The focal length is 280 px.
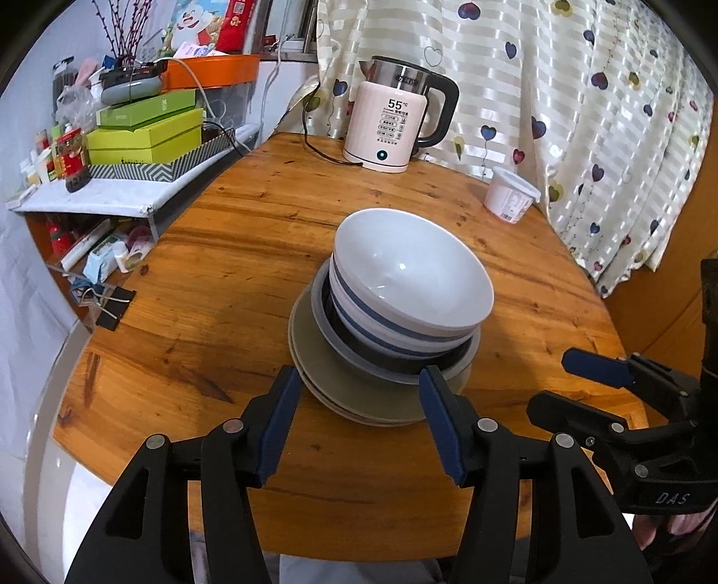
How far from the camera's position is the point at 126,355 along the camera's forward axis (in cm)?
17.6

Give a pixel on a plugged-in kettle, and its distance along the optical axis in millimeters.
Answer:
[390, 121], 434 millimeters

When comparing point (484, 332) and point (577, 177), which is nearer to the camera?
point (484, 332)

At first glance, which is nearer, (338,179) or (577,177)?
(338,179)

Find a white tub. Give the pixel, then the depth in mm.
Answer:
[509, 195], 457 mm

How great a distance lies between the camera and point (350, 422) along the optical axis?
7.57 inches

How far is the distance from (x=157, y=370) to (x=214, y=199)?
0.264 meters

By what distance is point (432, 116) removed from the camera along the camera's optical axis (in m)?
0.529

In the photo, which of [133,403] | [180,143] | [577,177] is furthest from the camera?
[577,177]

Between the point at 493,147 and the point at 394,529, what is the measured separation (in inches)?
33.25

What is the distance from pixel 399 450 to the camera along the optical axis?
184mm

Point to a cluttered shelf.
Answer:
[103,197]

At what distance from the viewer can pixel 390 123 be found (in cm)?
43.8

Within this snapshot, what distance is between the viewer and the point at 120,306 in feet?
0.657

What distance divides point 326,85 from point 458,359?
0.705 m

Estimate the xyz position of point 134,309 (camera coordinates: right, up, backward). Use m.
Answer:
(-0.218, -0.009, -0.206)

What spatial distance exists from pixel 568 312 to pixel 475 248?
0.629 ft

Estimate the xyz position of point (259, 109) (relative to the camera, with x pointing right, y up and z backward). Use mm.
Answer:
(-276, 541, -607)

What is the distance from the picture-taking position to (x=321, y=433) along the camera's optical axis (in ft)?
0.599

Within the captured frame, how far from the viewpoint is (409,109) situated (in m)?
0.419

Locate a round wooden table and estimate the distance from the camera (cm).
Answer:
(251,251), 28.8 cm
